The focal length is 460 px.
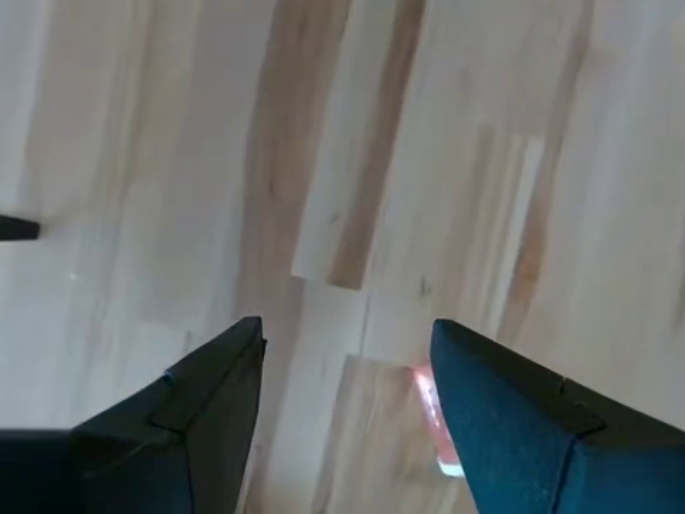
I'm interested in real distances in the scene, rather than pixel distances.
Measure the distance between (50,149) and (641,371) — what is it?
392 millimetres

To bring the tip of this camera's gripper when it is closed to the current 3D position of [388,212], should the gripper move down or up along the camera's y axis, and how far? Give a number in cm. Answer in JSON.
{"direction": "up", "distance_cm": 4.7}

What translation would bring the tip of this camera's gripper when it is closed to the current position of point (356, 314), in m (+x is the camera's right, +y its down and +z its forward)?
(0.005, 0.016, 0.178)

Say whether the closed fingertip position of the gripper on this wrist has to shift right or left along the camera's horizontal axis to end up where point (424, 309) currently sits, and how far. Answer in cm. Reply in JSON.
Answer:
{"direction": "right", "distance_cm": 4.7}

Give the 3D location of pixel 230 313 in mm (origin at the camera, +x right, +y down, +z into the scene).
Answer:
(-70, 35, 284)

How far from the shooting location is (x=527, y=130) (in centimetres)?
28.5

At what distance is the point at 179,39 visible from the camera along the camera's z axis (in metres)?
0.27

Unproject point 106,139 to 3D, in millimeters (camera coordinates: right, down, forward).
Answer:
(-146, -72, 275)

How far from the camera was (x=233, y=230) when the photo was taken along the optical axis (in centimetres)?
28.1

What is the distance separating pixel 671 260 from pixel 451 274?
5.28 inches

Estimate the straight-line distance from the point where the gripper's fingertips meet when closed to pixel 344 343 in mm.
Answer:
181

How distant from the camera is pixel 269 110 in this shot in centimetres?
27.8

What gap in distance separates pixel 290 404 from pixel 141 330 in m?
0.10

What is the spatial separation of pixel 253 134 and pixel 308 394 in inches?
6.47

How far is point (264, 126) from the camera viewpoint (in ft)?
0.91

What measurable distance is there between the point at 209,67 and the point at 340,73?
79mm

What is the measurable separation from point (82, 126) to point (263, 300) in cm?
15.5

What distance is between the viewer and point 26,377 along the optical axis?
11.07 inches

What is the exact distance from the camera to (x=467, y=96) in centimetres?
28.2

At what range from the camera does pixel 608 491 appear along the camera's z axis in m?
0.06

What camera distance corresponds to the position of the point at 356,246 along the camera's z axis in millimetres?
285

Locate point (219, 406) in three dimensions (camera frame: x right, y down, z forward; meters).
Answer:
(-0.018, 0.022, 0.067)

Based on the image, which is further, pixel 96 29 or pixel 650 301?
pixel 650 301
